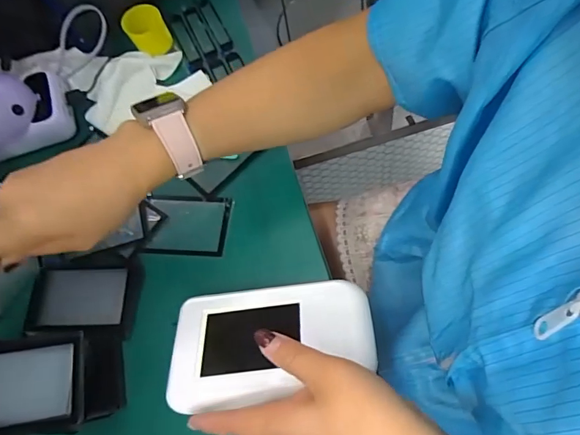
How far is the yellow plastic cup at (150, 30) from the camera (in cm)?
45.0
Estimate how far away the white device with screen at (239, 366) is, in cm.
33.1
